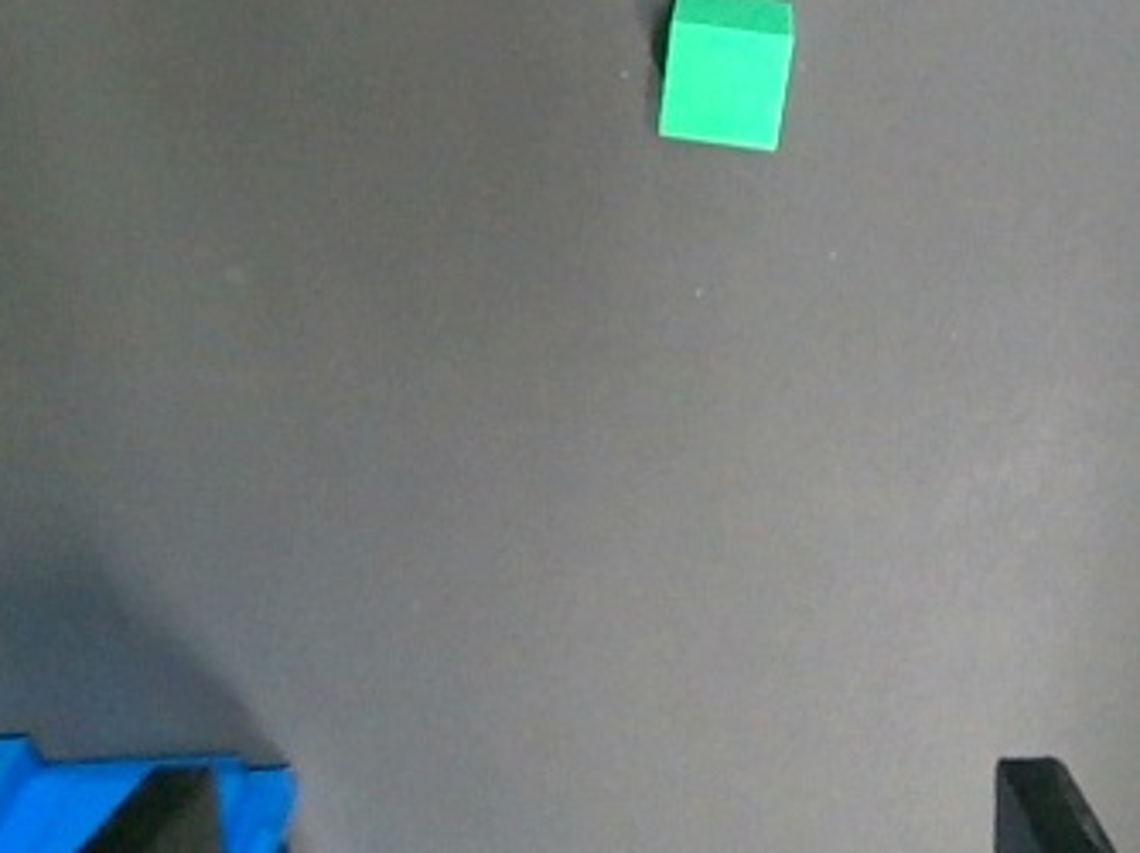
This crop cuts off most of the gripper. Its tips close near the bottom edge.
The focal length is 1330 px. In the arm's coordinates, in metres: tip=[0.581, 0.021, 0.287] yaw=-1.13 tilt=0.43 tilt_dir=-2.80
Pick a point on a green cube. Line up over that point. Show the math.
Green cube: at (728, 66)
Where the gripper would land: (699, 119)
Offset right in the image ≈ 0.009 m
Offset up in the image ≈ 0.016 m
Image right, in the arm's axes = (cos(yaw), sin(yaw)) = (cos(-1.13), sin(-1.13)) = (0.427, -0.904)
Image up, in the arm's axes = (-sin(yaw), cos(yaw)) = (0.904, 0.427)
Move = offset right × image right + offset up × image up = 0.009 × (0.427, -0.904) + 0.016 × (0.904, 0.427) = (0.018, -0.001) m
New position = tip + move = (0.581, 0.021) + (0.018, -0.001) = (0.599, 0.020) m
Distance to move = √(0.018² + (-0.001)²) = 0.018 m
Already lined up (within 0.02 m)? 0.018 < 0.02, so yes
